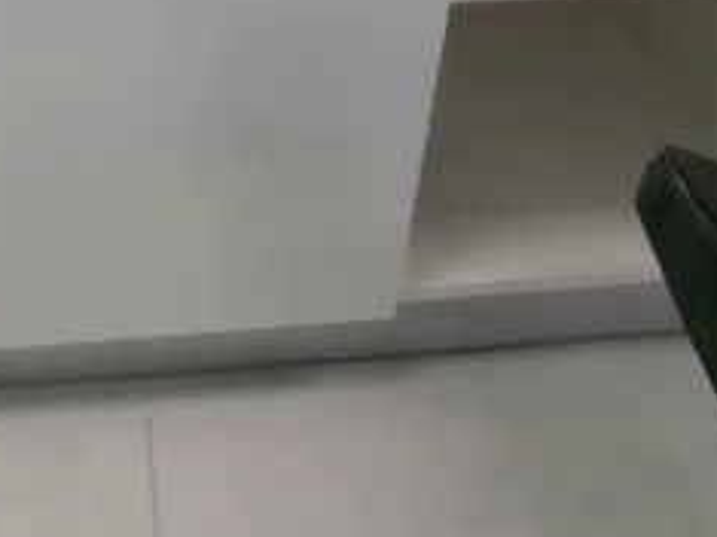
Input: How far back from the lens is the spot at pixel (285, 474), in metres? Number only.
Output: 0.837
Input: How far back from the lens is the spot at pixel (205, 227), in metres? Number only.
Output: 0.734
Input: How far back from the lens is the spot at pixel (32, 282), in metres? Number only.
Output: 0.730
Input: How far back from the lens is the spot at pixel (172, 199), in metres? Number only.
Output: 0.709
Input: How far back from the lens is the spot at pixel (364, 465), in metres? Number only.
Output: 0.854
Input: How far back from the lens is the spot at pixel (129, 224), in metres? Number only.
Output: 0.714
